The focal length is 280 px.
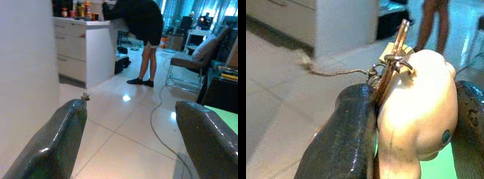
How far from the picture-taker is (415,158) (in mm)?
77

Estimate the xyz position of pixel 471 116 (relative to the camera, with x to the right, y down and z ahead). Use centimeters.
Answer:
(2.9, 0.7, 7.3)

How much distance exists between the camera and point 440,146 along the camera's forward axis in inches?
3.06

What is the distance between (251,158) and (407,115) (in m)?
1.098

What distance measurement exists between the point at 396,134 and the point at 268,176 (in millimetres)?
1029

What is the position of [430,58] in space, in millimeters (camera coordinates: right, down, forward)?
(20, -10, 86)

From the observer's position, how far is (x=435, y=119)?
75 millimetres

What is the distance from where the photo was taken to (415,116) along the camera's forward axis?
0.074 meters

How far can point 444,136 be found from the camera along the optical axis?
0.077 m

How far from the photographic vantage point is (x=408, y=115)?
0.074m

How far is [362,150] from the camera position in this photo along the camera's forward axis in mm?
65

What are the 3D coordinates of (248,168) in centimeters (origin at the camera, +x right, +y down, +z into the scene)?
(-40.1, 26.9, 103.0)

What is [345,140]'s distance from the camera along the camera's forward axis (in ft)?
0.218

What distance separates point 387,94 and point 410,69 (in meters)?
0.010

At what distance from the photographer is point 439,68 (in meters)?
0.083

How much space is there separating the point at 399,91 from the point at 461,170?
0.029 metres

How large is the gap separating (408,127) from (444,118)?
0.035ft
